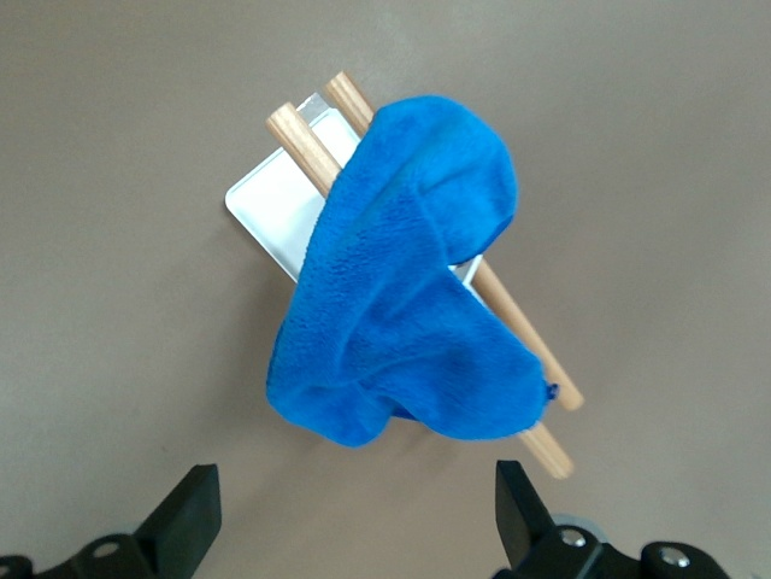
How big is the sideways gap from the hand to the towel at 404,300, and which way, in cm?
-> 1.6 centimeters to the right
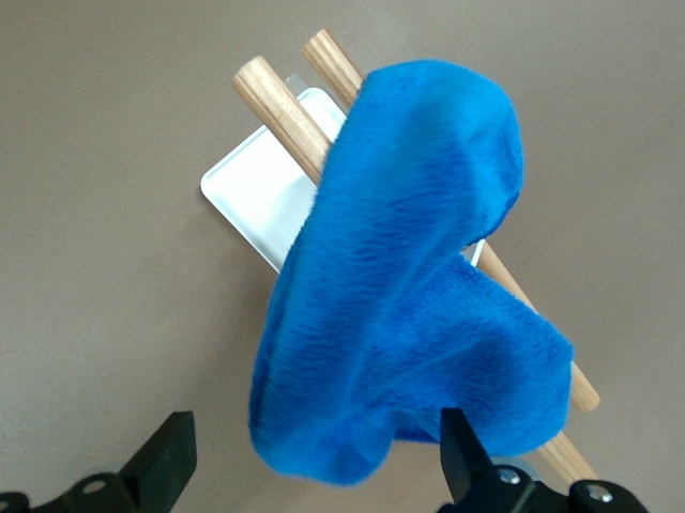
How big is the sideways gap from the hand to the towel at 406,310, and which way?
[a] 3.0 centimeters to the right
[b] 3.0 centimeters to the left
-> [a]
